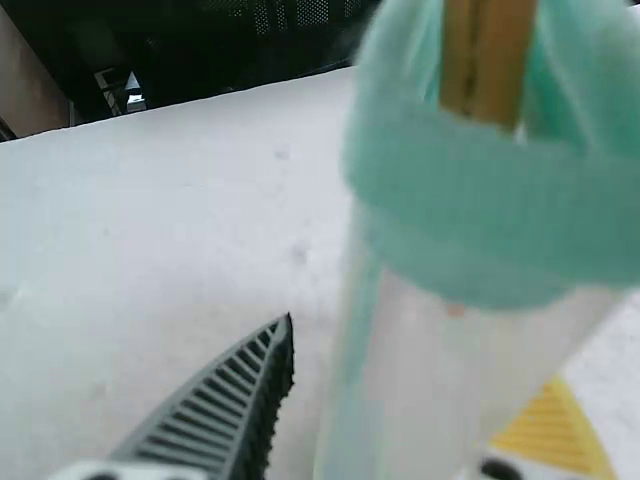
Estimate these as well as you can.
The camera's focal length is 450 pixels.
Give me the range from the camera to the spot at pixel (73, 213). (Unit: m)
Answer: 0.353 m
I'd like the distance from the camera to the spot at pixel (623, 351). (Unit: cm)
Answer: 24.5 cm
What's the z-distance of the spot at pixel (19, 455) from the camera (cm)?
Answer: 23.0 cm
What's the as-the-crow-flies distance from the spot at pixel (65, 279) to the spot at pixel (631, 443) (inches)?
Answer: 13.5 in
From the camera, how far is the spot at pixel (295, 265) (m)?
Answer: 0.302 m
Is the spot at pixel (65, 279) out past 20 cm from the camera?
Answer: yep
